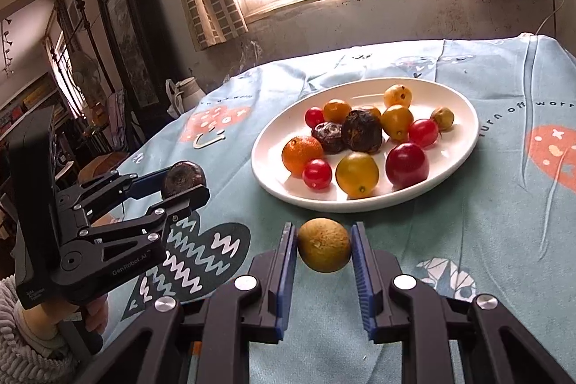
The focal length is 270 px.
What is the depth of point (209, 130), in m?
0.47
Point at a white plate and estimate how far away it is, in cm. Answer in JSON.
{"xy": [452, 146], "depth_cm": 26.1}
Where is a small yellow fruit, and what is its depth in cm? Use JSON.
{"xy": [323, 240], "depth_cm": 11.5}
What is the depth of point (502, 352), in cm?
4.3
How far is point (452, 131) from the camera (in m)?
0.28
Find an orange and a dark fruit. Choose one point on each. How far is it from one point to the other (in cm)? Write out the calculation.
Orange: pixel (301, 150), depth ≈ 27.7 cm
Dark fruit: pixel (360, 127), depth ≈ 27.8 cm
Difference in the image plane ≈ 6.5 cm
Depth difference = 27.8 − 27.7 = 0.1 cm
Total distance = √(difference in the image plane² + depth difference²) = √(6.5² + 0.1²) = 6.5 cm
